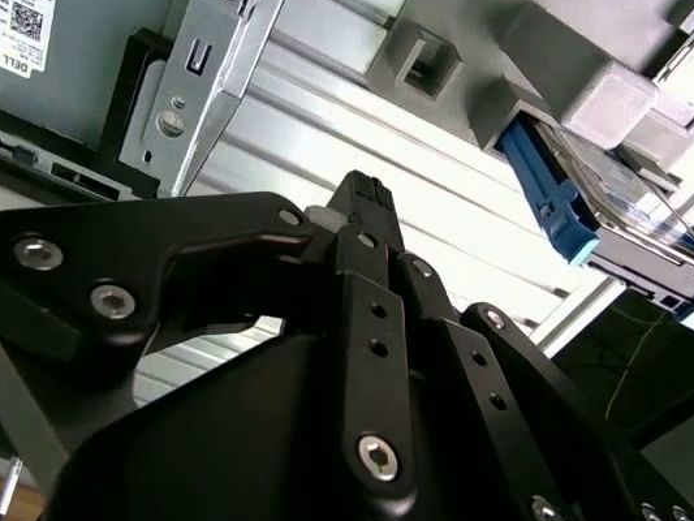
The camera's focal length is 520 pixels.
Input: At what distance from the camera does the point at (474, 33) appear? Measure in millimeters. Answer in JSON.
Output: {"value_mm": 314}
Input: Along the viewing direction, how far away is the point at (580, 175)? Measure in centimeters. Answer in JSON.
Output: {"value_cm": 25.3}
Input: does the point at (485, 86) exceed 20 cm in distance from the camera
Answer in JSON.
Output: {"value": true}
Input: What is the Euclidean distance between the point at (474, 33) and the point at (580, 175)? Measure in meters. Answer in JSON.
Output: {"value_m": 0.121}
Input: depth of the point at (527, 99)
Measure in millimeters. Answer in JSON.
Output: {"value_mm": 305}
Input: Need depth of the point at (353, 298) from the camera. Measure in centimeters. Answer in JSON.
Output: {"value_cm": 9.4}
